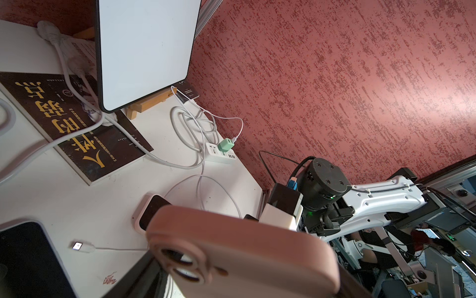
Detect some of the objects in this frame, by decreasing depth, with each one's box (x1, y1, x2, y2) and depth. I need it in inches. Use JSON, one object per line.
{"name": "green charger", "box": [217, 138, 234, 152], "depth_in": 23.4}
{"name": "white power strip", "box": [205, 143, 238, 164], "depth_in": 22.1}
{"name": "white tablet", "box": [95, 0, 201, 112], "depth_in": 13.7}
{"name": "black smartphone", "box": [135, 194, 171, 233], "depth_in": 13.1}
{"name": "white usb cable", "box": [71, 241, 149, 253], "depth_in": 9.2}

